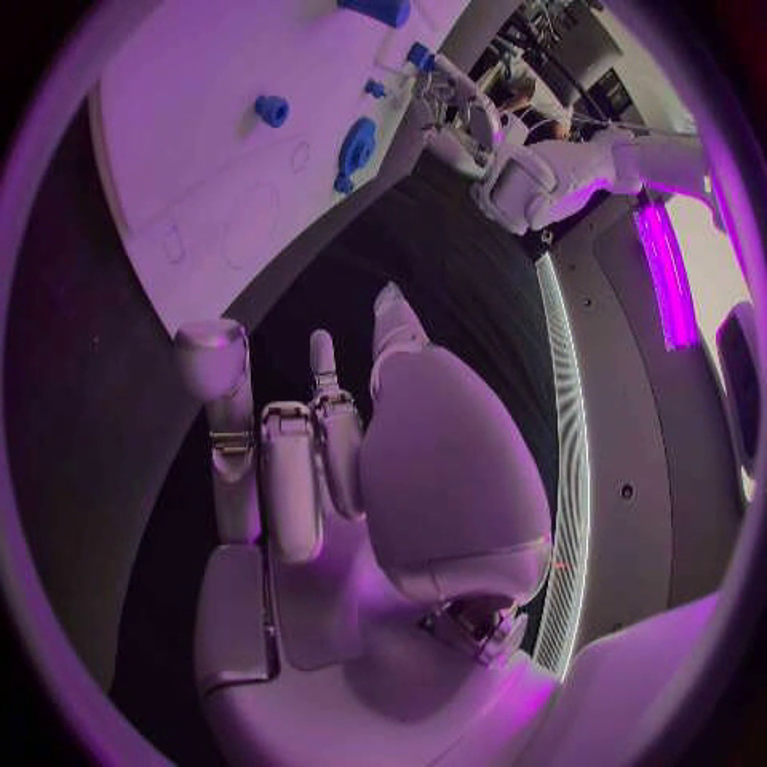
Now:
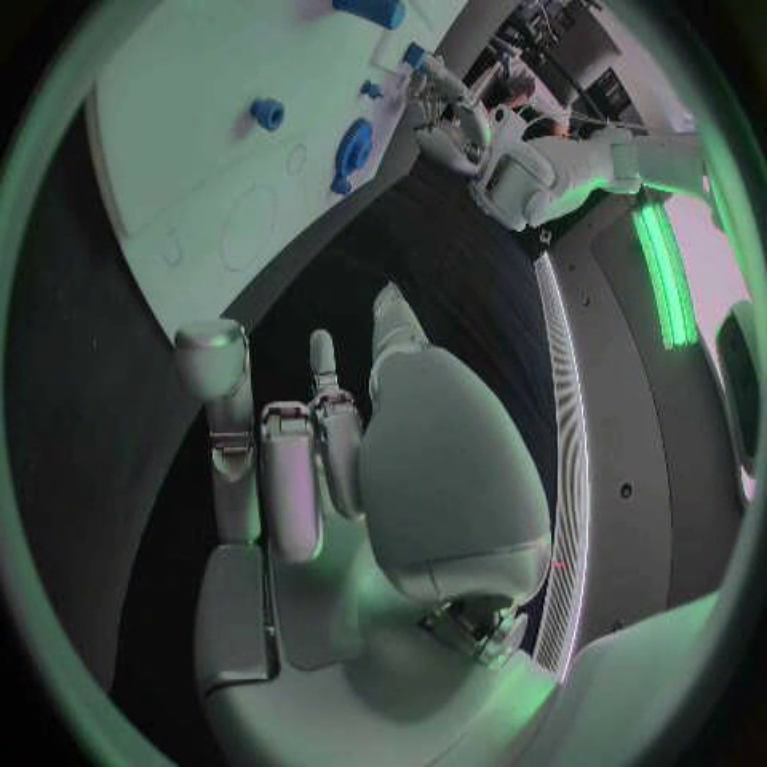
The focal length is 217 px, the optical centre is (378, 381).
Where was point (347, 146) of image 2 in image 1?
[350, 144]
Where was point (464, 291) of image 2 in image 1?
[465, 292]
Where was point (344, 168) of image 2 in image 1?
[346, 167]
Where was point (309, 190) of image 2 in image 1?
[311, 189]
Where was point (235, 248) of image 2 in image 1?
[237, 246]
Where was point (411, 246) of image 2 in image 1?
[412, 246]
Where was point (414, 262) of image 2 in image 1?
[416, 262]
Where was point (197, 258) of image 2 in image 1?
[199, 255]
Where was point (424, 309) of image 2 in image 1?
[425, 309]
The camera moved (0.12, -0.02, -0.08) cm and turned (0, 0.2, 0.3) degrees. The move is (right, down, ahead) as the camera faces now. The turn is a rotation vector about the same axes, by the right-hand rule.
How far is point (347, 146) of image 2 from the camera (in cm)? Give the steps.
Same point in image 1: (350, 144)
Lens distortion: too large to triangulate
Depth by eye ≈ 16.9 cm
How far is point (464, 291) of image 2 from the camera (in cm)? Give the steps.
Same point in image 1: (465, 292)
Lens distortion: too large to triangulate
Depth by eye ≈ 116.8 cm
